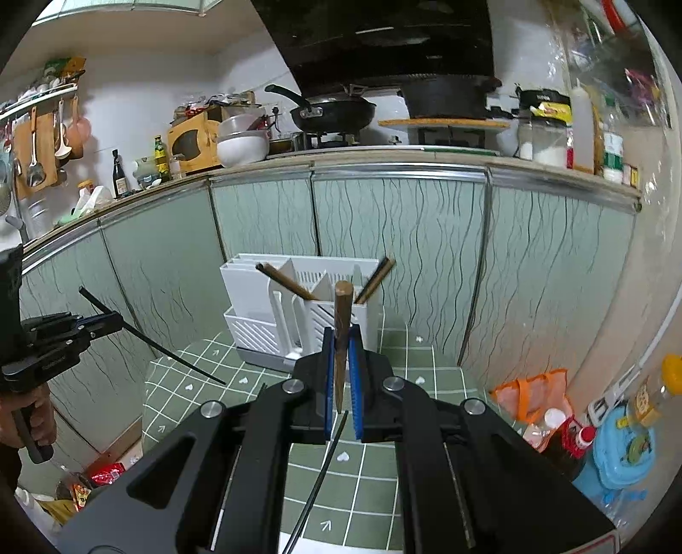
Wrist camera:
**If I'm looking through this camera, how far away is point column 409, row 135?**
The camera is 1011 mm from point column 409, row 135.

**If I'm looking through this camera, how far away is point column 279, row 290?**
The camera is 355 mm from point column 279, row 290.

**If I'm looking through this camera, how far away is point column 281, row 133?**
The camera is 1264 mm from point column 281, row 133.

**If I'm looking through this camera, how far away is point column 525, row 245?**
The camera is 481 mm from point column 525, row 245.

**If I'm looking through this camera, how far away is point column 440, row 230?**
The camera is 582 mm from point column 440, row 230.

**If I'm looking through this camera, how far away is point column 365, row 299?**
The camera is 301 mm from point column 365, row 299.

